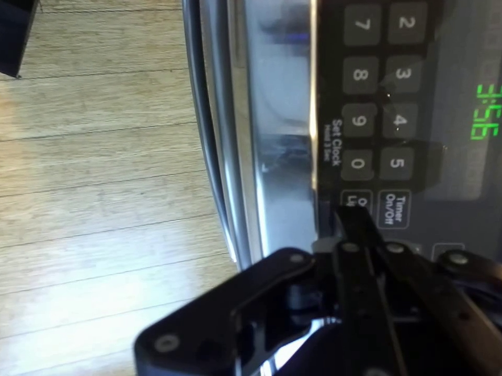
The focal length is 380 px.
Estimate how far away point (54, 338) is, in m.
1.12
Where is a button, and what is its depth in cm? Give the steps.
Position in the image: (407, 20)
Edge pixels: (389, 22), (426, 22)
Apparent size = 426 - 389 = 37 px
Physical size ≈ 1.4 cm
Depth = focal length * physical size / apparent size = 380 * 1.4 / 37 = 14.4 cm
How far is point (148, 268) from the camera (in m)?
1.13
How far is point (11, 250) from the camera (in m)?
1.00
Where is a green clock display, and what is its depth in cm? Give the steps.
Position in the image: (488, 95)
Edge pixels: (483, 139), (491, 84)
Apparent size = sqrt((491 - 483)^2 + (139 - 84)^2) = 56 px
Physical size ≈ 2.3 cm
Depth = focal length * physical size / apparent size = 380 * 2.3 / 56 = 15.6 cm
